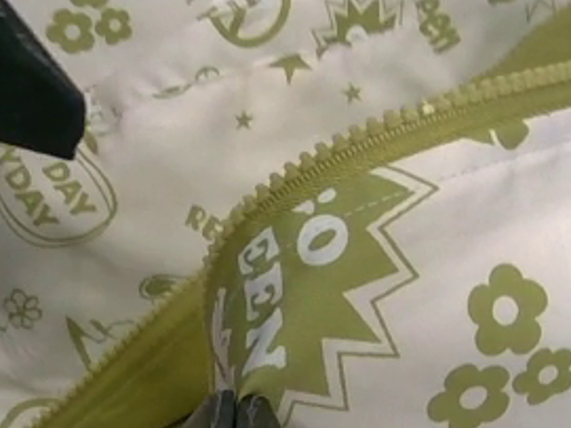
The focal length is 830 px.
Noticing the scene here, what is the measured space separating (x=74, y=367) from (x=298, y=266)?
6.41 inches

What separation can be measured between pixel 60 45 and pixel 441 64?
0.464 ft

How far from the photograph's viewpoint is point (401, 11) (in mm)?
322

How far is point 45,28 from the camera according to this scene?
1.010ft

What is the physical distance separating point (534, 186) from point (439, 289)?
0.032 metres

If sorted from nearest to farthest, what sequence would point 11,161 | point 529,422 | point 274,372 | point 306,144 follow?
1. point 274,372
2. point 529,422
3. point 11,161
4. point 306,144

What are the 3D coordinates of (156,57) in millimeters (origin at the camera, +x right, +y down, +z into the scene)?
(-44, -53, 291)

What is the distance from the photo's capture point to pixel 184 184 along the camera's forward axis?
11.27 inches

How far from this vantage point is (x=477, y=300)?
153mm

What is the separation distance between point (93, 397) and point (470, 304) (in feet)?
0.480

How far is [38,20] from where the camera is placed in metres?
0.308

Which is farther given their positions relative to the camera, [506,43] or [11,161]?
[506,43]

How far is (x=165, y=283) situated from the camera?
0.286 m

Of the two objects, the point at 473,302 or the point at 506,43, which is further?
the point at 506,43

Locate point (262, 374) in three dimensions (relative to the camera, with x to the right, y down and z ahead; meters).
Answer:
(-0.004, 0.028, 0.142)

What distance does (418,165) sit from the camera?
6.17 inches

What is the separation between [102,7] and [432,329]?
0.212 m

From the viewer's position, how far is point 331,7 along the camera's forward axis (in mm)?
310

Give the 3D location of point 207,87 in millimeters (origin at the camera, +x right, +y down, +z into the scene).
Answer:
(-27, -43, 291)

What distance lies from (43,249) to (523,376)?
176 mm

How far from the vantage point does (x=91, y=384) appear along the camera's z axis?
0.254 m

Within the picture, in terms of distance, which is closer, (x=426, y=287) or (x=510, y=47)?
(x=426, y=287)

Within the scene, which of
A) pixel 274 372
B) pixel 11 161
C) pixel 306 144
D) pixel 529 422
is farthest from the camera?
pixel 306 144
